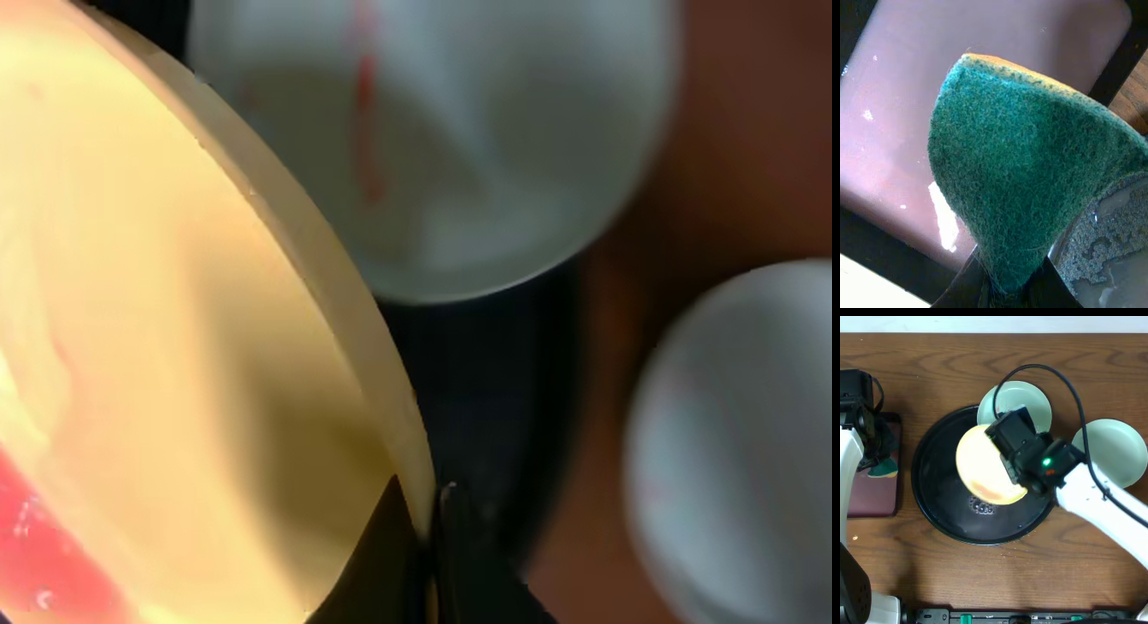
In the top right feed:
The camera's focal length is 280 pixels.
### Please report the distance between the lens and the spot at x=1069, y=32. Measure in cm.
approximately 20.3 cm

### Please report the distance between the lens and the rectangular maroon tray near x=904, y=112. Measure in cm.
approximately 22.6 cm

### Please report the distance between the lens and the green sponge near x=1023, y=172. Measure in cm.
approximately 6.5 cm

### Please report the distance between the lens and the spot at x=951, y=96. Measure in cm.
approximately 6.9 cm

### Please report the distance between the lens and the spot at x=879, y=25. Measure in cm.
approximately 21.5 cm

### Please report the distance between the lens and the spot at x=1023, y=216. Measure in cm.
approximately 6.7 cm

